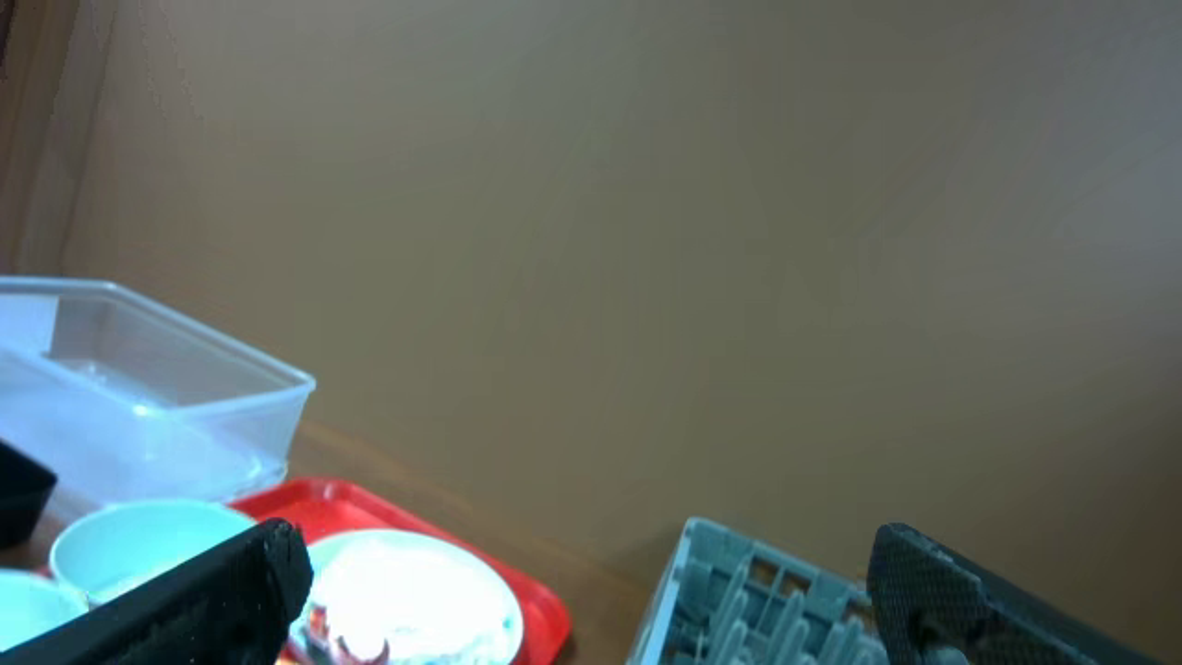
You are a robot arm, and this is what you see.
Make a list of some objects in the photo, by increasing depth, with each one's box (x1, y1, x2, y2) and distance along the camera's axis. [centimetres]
light blue bowl: [50, 501, 255, 606], 39.7 cm
white plate: [290, 530, 525, 665], 50.0 cm
red plastic tray: [233, 478, 573, 665], 57.7 cm
gray plastic dish rack: [626, 517, 888, 665], 60.8 cm
clear plastic container: [0, 277, 316, 523], 64.4 cm

